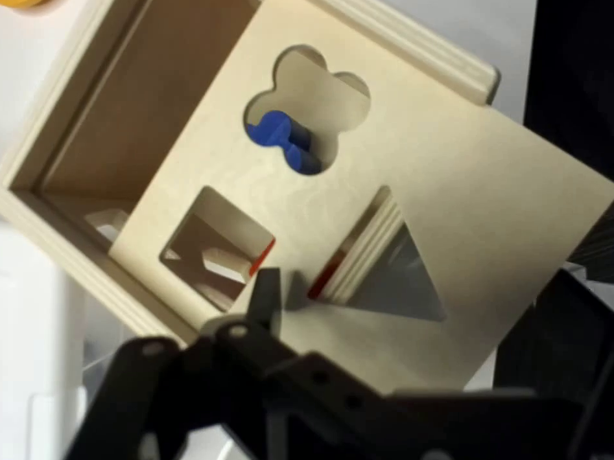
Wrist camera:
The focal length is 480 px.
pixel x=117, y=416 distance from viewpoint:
3.5 in
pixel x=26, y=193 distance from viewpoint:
7.7 in
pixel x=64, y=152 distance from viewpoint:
8.0 in
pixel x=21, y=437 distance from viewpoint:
8.3 in
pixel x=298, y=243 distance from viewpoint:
6.5 in
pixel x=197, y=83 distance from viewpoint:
10.3 in
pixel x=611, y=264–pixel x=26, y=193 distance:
40.4 in
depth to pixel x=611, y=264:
36.5 in
